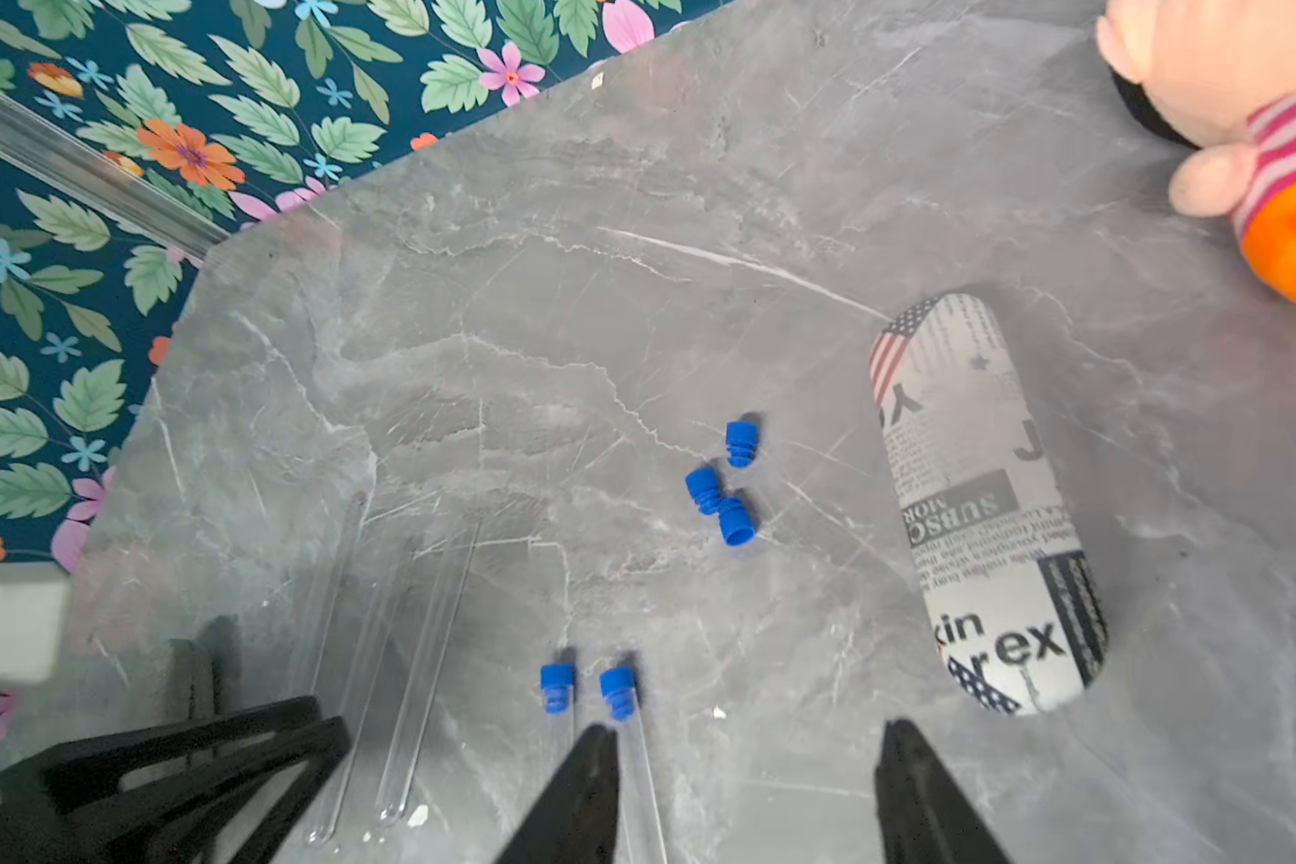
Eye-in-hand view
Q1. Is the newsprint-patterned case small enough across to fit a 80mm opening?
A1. Yes

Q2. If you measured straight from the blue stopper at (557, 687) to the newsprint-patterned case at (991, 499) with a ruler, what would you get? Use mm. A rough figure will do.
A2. 217

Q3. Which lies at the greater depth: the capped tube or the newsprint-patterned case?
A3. capped tube

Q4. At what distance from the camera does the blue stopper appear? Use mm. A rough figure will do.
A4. 298

